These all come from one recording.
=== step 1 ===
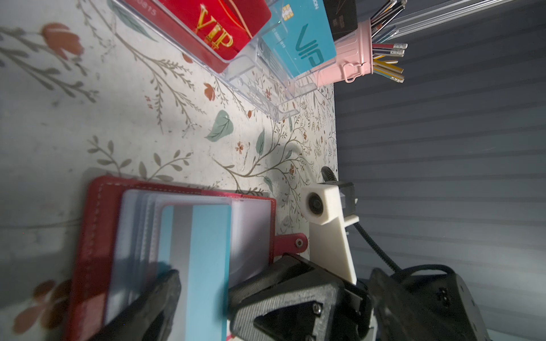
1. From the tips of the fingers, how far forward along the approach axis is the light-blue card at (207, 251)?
Around 2.5cm forward.
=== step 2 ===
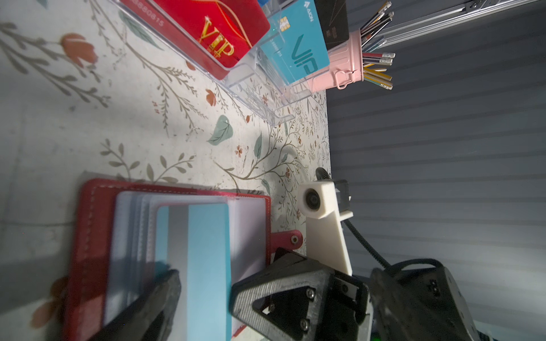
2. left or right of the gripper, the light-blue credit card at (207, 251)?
I'd say left.
